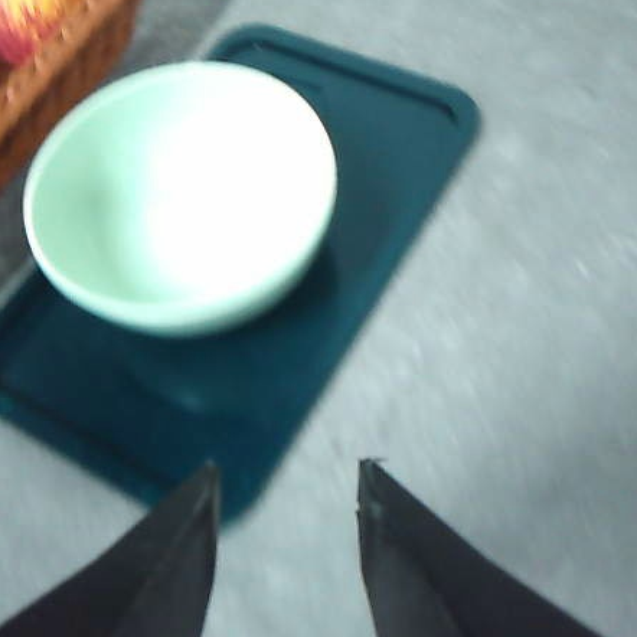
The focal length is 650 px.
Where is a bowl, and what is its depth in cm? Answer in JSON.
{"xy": [179, 195], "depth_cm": 33.1}
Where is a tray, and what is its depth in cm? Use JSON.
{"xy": [137, 407], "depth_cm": 30.0}
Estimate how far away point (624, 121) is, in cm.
34.3
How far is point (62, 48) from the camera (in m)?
0.320
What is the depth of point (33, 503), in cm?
29.0
